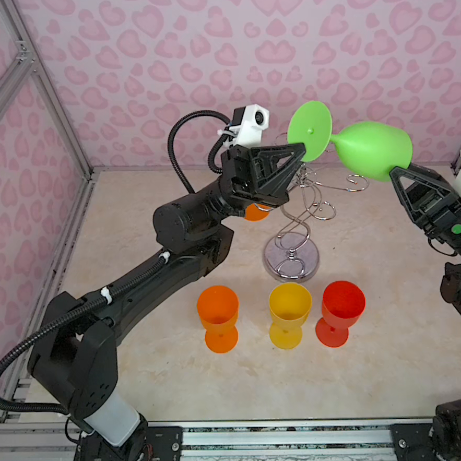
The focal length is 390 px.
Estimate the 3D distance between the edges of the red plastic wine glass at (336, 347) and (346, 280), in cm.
19.4
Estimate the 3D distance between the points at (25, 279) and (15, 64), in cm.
51.6
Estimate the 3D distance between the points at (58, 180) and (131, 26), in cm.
49.1
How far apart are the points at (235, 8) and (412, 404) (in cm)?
94.0
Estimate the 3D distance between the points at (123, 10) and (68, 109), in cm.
34.7
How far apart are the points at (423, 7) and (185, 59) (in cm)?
57.9
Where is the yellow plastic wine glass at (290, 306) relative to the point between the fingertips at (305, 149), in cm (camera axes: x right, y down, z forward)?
1.3, 29.0, 34.1
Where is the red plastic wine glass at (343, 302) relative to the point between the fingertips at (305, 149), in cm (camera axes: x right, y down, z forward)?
11.8, 27.0, 30.3
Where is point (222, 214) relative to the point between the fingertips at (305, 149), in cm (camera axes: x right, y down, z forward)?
-11.0, 8.5, 7.8
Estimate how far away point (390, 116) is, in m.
1.129
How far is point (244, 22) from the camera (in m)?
0.927
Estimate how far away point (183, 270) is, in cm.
55.1
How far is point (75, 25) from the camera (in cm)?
91.9
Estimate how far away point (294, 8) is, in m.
0.901
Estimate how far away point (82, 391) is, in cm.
43.3
